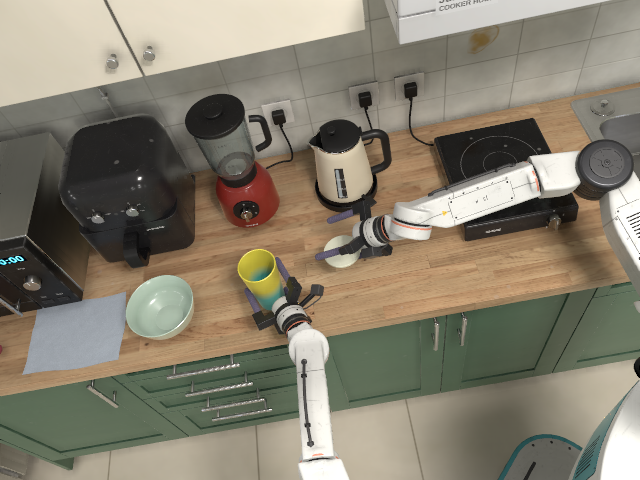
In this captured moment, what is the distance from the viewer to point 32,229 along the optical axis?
1.332 metres

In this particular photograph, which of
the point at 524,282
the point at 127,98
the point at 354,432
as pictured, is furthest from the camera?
the point at 354,432

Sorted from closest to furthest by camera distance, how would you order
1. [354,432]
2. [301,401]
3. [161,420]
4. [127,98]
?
[301,401]
[127,98]
[161,420]
[354,432]

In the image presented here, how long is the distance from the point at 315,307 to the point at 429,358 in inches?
19.80

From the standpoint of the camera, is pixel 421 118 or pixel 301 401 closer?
pixel 301 401

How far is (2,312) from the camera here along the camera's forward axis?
150.2 centimetres

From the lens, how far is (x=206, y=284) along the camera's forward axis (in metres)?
1.494

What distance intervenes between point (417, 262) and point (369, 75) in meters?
0.532

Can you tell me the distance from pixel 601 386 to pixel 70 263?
188.4cm

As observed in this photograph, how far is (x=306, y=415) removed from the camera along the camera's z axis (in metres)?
1.042

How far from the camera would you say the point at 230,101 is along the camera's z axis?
4.391 ft

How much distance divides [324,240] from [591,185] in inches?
26.98

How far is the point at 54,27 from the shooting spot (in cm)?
96.8

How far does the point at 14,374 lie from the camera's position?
4.685 ft

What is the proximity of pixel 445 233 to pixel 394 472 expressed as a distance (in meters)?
1.019

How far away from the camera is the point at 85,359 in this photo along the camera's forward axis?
142.0cm

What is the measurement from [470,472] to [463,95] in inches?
51.48

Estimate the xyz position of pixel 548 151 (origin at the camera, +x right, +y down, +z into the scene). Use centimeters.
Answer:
(61.7, -23.9, 148.8)

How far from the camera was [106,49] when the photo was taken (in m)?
1.015

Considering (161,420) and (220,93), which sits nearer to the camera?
(220,93)

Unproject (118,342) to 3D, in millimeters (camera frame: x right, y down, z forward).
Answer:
(-524, 267, 1432)

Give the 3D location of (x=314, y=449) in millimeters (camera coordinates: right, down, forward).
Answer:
(-10, 379, 996)
